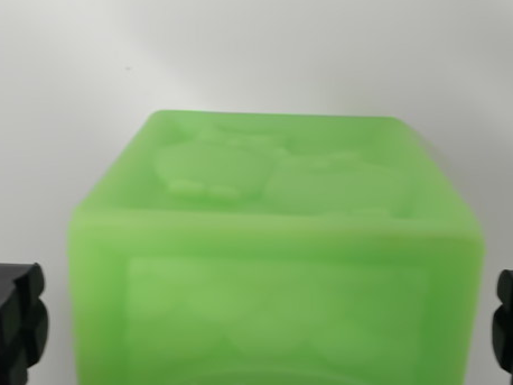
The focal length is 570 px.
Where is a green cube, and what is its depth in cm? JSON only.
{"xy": [262, 257], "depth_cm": 7.5}
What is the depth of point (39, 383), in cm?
13.8
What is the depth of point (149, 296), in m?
0.08
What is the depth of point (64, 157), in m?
0.12
